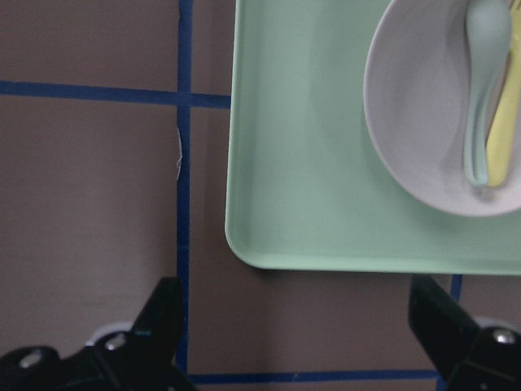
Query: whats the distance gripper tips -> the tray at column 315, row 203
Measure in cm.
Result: 15.1 centimeters
